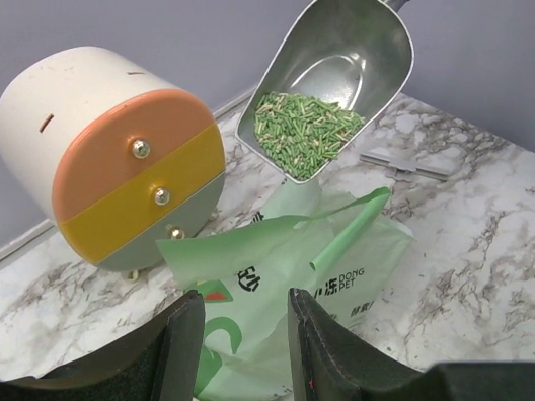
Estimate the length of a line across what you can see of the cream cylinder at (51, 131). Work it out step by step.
True span ≈ 19.3 cm
Opposite edges: (13, 173), (120, 55)
Span in pixels = √((120 - 13)² + (173 - 55)²) = 159 px
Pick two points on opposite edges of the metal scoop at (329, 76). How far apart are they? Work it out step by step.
True span ≈ 7.9 cm
Opposite edges: (280, 46), (382, 110)
Span in pixels = √((382 - 280)² + (110 - 46)²) = 120 px
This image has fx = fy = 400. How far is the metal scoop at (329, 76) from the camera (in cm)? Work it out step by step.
Distance = focal length · true span / span in pixels = 400 · 7.9 / 120 = 26.3 cm
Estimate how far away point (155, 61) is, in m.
0.646
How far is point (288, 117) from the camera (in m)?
0.250
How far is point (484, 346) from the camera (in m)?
0.489
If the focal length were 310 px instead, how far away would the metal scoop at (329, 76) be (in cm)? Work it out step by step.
Distance = focal length · true span / span in pixels = 310 · 7.9 / 120 = 20.4 cm
